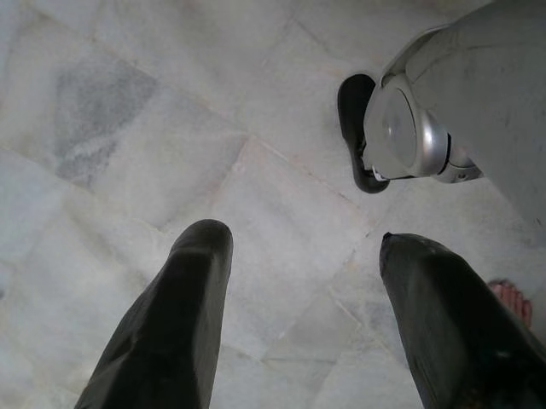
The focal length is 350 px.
By my estimate, the floor seen at (x=128, y=128) is 61 centimeters from the camera.
The point at (x=217, y=90) appears at a camera distance of 59 centimeters.
In the real scene, the point at (x=314, y=352) and the floor seen at (x=128, y=128) are separated by 55 centimeters, point to point.
Relative to the camera, the point at (x=322, y=20) sits at a depth of 55 centimeters.
Straight-line distance, the point at (x=83, y=292) to the point at (x=322, y=20): 68 centimeters.
The depth of the point at (x=83, y=292) is 70 centimeters.
The real-world distance between the point at (x=517, y=276) and the point at (x=217, y=90) is approximately 62 centimeters.
From the lens, the point at (x=78, y=254) is about 68 centimeters away.
